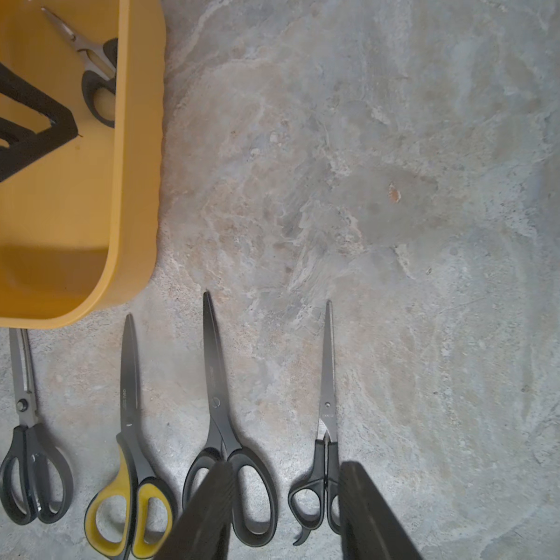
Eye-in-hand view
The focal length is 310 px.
If the end effector travels 4 cm straight along where it's pointed, does it stop short of the all-black scissors seen at (x=222, y=448)? Yes or no?
Yes

Should you shift left or right to be lined up with the all-black scissors seen at (x=222, y=448)?
left

